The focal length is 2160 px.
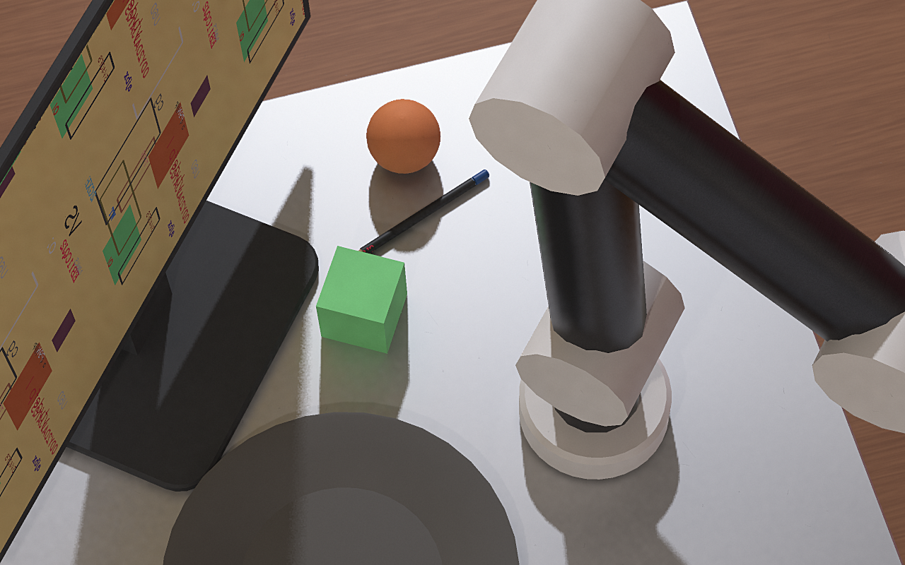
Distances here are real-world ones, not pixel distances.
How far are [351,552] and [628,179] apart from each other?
439mm

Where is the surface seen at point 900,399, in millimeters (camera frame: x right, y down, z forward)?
(261, 68, 1259)

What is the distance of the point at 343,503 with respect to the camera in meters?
1.535

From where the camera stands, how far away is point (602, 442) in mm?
1519

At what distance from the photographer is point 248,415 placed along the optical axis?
5.158ft

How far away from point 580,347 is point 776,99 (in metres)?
1.223

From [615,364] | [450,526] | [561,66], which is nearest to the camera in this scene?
[561,66]

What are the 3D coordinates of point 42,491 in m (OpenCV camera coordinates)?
(-0.294, 0.150, 1.549)

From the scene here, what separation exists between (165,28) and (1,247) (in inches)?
7.85

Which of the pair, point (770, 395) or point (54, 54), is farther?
point (54, 54)

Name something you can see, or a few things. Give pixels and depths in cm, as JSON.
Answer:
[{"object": "monitor", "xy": [140, 247], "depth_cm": 147.7}, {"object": "ball", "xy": [403, 136], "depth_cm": 161.4}]

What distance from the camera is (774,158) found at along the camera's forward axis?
2526 millimetres

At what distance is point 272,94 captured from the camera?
8.468 feet

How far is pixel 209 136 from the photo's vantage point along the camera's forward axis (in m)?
1.526

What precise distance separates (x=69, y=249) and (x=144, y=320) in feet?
0.712

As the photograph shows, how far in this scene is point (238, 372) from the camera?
5.173 ft

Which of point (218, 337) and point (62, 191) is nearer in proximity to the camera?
point (62, 191)

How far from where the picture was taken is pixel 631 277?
134.5cm
